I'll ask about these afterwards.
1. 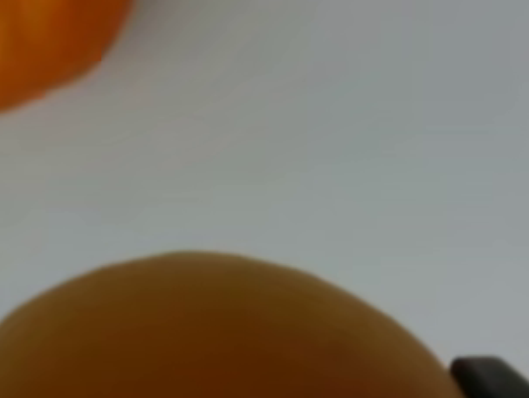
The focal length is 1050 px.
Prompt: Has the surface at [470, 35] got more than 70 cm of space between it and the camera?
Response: no

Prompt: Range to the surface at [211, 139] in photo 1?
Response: approx. 28.2 cm

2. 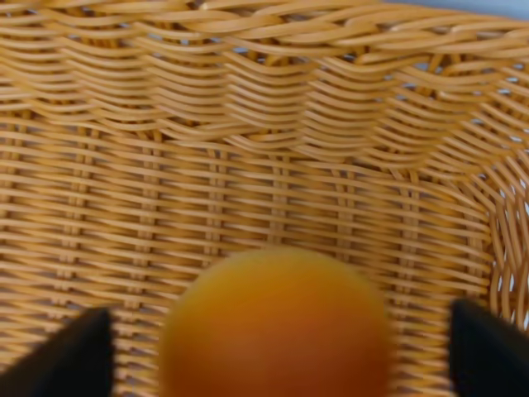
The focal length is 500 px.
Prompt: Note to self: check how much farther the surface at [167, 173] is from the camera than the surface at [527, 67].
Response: approx. 4.7 cm

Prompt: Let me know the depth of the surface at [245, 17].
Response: approx. 13.3 cm

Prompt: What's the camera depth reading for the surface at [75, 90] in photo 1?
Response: approx. 27.3 cm

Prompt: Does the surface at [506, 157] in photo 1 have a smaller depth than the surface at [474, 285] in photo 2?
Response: no

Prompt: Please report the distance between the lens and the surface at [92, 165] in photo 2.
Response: approx. 18.3 cm

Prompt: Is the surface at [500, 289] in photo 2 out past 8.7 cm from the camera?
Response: yes

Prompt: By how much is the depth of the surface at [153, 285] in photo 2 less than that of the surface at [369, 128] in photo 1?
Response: 10.4 cm

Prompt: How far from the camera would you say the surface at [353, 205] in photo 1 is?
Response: approx. 29.2 cm

